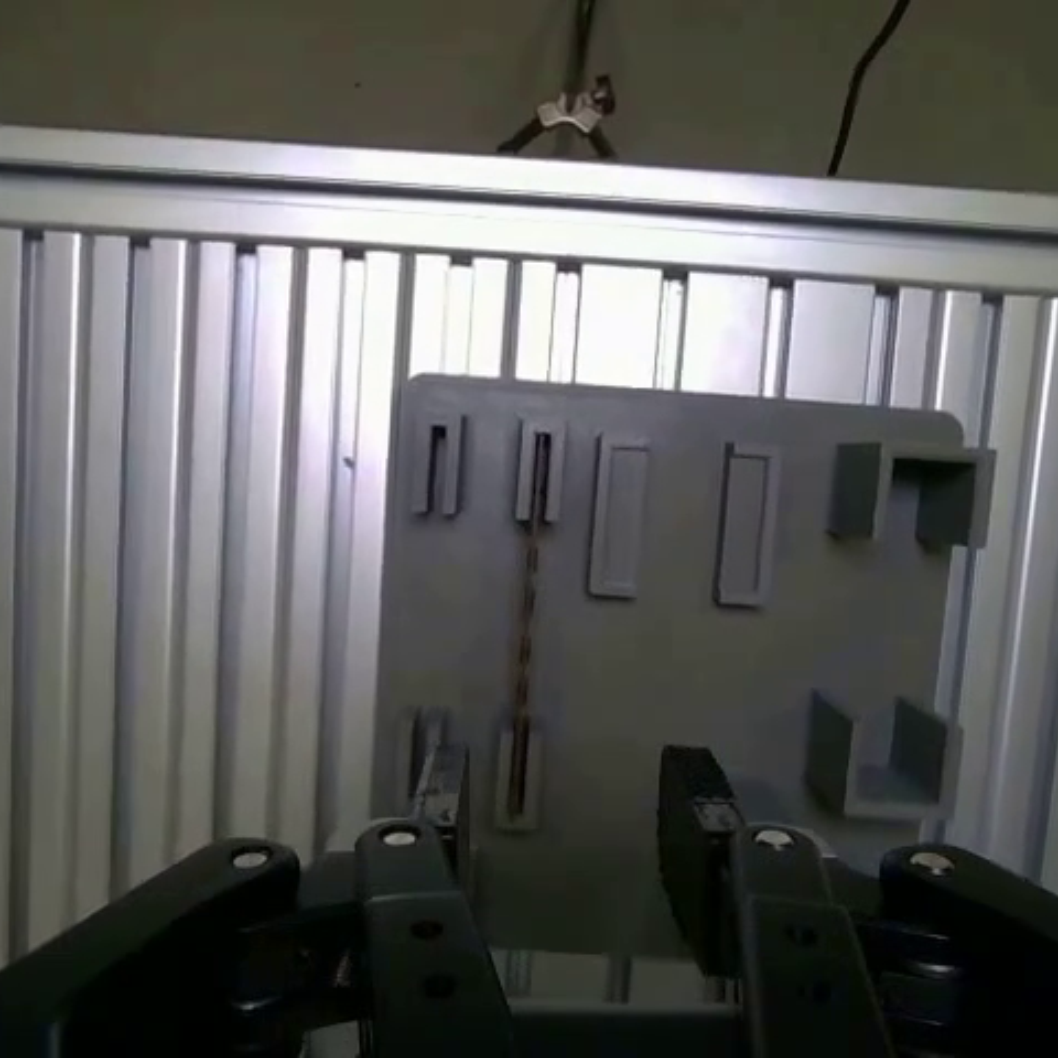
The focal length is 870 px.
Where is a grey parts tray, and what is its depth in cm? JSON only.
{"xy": [743, 556], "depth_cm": 31.2}
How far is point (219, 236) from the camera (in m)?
0.319
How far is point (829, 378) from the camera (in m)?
0.321
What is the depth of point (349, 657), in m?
0.331
